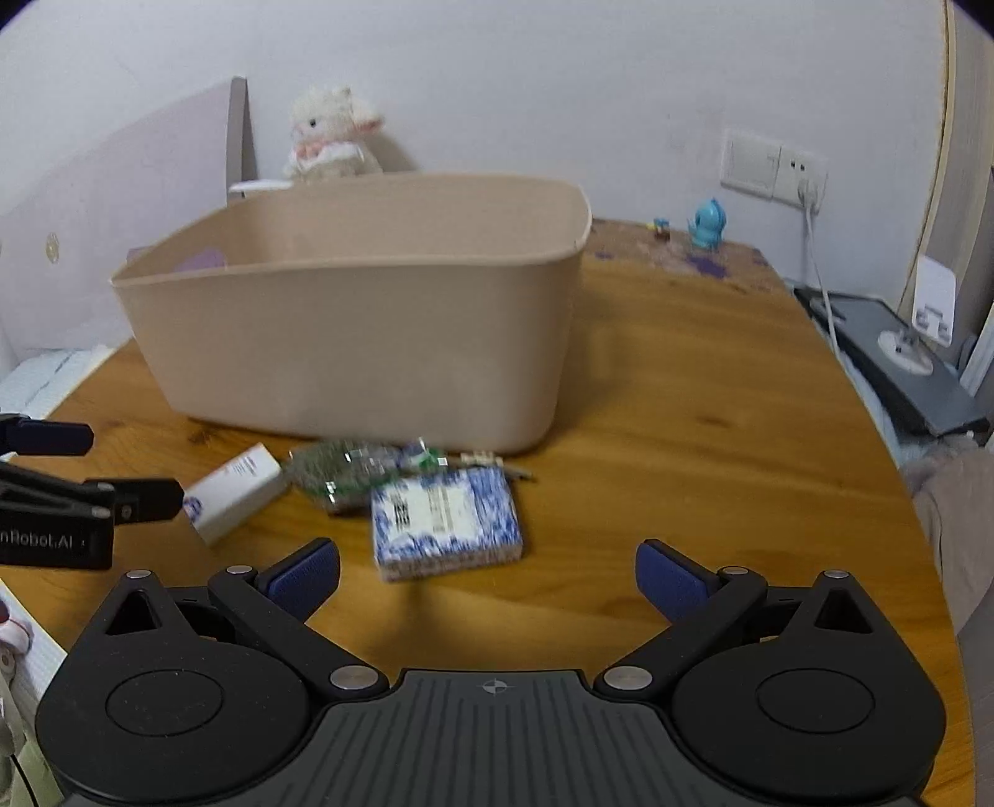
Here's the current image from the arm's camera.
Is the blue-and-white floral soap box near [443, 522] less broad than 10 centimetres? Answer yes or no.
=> yes
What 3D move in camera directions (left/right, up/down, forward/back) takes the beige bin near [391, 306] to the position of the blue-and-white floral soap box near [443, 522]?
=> right 2.0 centimetres / down 9.1 centimetres / forward 1.4 centimetres
